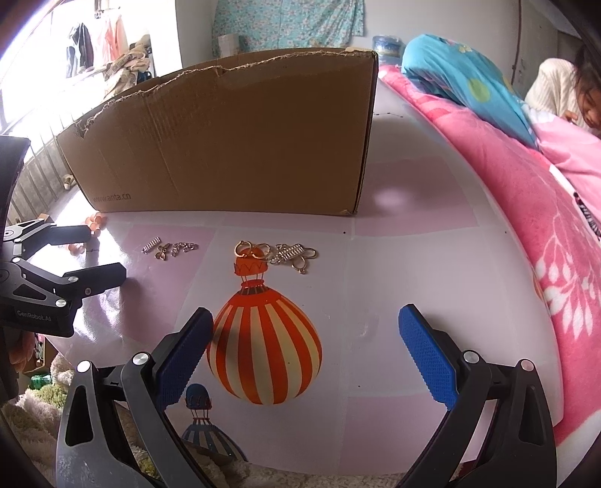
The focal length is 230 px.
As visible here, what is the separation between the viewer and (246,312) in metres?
0.121

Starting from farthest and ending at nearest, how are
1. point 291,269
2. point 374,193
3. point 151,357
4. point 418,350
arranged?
point 374,193 → point 291,269 → point 418,350 → point 151,357

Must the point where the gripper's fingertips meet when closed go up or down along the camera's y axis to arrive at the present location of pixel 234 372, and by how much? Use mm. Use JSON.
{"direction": "down", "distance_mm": 26}

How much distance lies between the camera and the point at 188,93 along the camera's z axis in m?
0.100

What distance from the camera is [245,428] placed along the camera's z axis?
81 millimetres

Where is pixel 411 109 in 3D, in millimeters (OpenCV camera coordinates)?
(179, -235, 313)

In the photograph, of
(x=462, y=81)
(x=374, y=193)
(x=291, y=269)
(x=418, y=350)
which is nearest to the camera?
(x=418, y=350)

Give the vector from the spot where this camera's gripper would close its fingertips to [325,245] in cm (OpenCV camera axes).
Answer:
(1.1, -3.8, 2.2)

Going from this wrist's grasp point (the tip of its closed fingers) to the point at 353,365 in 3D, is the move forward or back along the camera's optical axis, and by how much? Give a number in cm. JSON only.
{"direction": "back", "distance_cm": 2.8}

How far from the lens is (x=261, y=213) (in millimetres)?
176

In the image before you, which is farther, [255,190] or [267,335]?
[255,190]

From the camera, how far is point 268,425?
82 millimetres

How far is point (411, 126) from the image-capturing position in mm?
267

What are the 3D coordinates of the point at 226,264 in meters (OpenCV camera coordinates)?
(-0.053, 0.011, 0.146)

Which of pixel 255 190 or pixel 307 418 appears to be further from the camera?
pixel 255 190

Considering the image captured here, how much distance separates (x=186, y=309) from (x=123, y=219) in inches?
5.79

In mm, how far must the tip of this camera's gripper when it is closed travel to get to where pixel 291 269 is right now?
28

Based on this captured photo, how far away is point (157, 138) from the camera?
124 millimetres

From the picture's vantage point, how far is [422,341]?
8.3cm

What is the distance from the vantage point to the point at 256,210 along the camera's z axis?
0.175 m

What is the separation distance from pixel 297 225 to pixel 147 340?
131mm

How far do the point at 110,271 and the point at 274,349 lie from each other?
130mm

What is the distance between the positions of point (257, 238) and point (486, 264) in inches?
6.55

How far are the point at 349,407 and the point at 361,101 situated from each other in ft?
0.505

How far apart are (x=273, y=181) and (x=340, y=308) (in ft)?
0.311

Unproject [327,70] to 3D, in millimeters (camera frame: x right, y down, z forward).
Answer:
(11, -89, 92)

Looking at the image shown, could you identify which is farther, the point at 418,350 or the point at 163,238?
the point at 163,238
